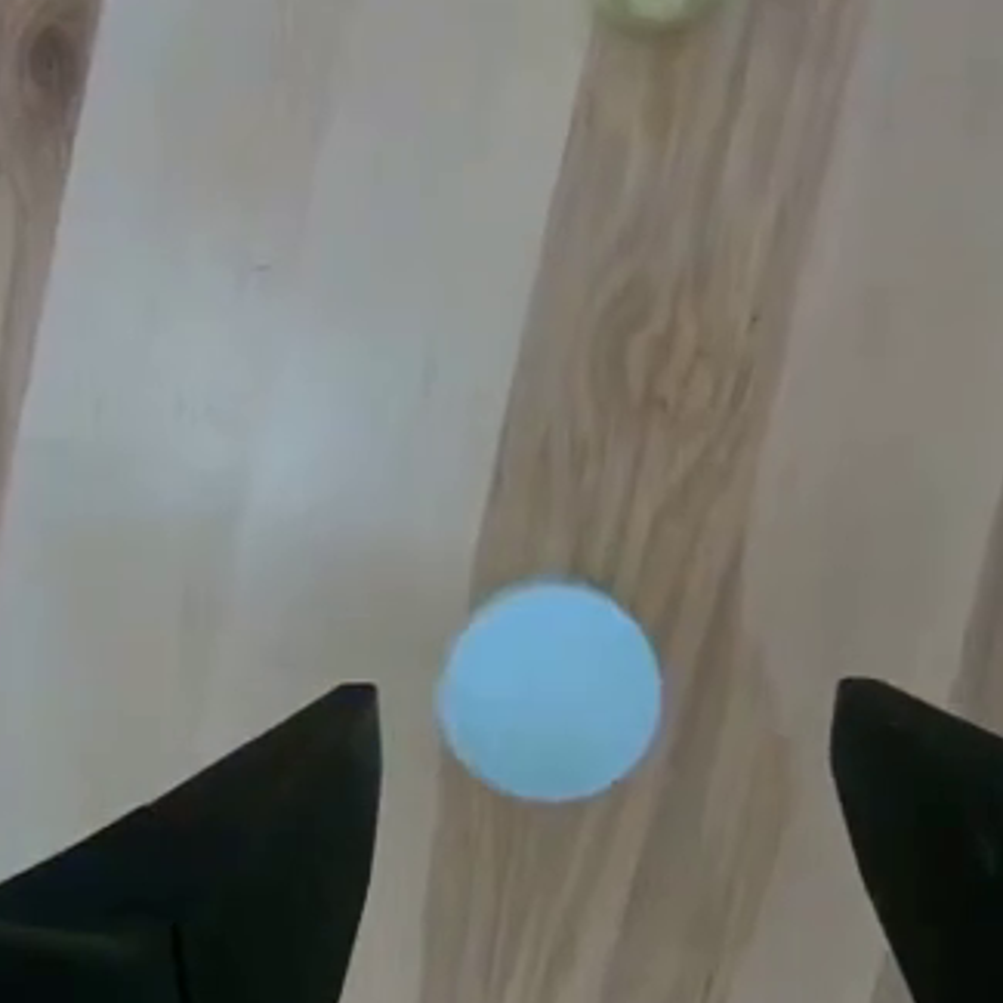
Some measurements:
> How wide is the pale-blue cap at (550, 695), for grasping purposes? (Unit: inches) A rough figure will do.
1
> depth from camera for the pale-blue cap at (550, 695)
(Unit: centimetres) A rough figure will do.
12
